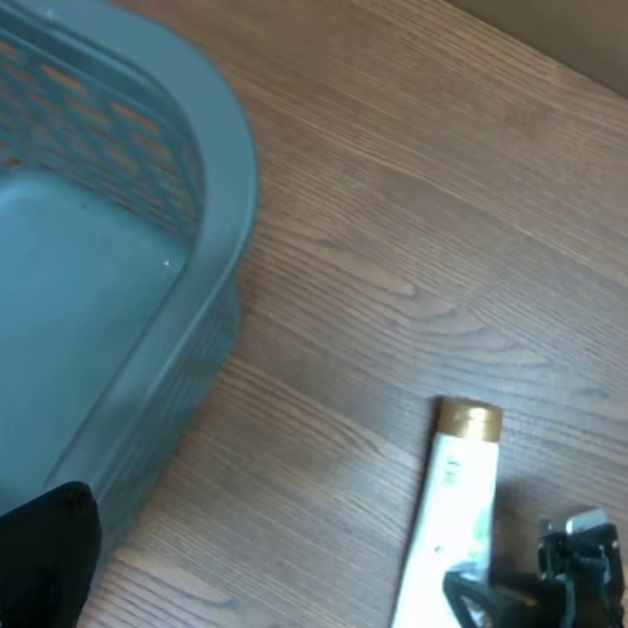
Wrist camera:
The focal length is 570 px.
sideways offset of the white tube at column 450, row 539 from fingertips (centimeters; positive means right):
4.8
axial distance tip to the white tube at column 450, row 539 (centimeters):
23.4
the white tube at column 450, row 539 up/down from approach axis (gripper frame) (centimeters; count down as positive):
26.2
